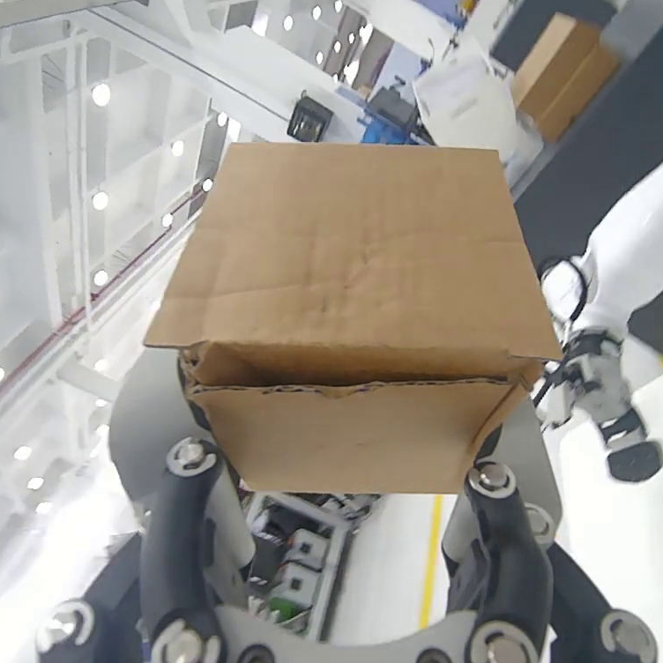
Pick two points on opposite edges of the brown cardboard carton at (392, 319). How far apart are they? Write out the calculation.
True size: about 8.3 cm
Endpoints: (158, 313), (551, 324)
Apparent size = sqrt((551 - 158)^2 + (324 - 313)^2) = 393 px
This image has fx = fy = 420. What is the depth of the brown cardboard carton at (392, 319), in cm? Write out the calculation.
Distance from the camera = focal length * true size / apparent size = 420 * 8.3 / 393 = 8.9 cm
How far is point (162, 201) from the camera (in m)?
8.055
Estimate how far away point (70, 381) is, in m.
7.005
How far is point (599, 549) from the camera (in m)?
0.659
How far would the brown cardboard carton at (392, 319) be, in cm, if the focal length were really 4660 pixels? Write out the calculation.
Distance from the camera = focal length * true size / apparent size = 4660 * 8.3 / 393 = 98.4 cm
